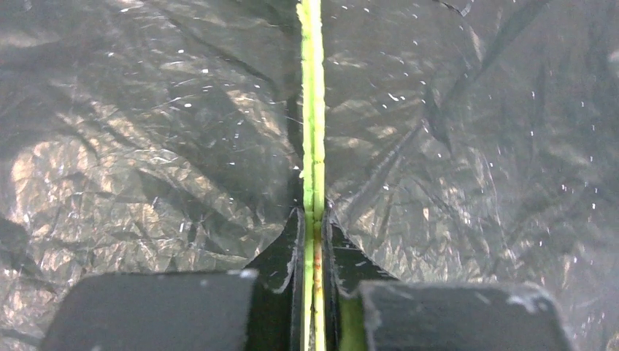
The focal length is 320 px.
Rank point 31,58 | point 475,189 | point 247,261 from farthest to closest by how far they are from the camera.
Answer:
point 475,189, point 31,58, point 247,261

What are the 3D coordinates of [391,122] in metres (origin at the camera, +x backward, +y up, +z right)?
(-0.167, 0.028, 0.041)

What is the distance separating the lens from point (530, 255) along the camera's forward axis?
0.192m

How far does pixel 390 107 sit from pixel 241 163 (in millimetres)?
82

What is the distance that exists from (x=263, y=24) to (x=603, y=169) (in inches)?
8.84

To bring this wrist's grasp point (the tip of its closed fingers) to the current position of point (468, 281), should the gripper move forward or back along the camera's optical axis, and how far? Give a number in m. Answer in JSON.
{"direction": "forward", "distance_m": 0.035}

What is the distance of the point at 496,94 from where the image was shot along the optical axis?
181mm

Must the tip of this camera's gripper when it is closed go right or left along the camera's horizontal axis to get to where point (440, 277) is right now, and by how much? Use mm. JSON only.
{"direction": "right", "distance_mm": 73}

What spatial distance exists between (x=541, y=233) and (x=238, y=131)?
0.624ft

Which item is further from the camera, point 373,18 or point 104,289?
point 373,18

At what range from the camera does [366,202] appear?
167 mm

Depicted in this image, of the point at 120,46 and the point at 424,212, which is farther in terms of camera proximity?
the point at 424,212

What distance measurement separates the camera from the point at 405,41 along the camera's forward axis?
0.165 meters

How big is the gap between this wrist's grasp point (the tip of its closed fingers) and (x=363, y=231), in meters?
0.034

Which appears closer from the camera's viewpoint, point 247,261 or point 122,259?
point 247,261

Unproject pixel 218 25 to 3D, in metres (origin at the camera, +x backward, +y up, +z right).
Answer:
(-0.144, 0.069, -0.044)

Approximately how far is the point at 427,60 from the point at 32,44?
18.0 cm

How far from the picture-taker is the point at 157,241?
144 mm

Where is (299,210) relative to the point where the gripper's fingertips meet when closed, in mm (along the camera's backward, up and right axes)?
(-3, 3, -7)

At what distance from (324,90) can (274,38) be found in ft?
0.112

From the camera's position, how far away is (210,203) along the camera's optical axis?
5.84 inches

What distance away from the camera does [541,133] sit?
190mm

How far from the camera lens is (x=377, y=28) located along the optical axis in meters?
0.161

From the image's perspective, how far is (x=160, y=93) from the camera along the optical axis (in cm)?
14.0

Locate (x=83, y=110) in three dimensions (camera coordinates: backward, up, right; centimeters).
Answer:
(-13.2, 2.7, -9.8)

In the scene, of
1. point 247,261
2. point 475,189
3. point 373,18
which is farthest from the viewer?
point 475,189

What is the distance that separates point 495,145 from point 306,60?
120 millimetres
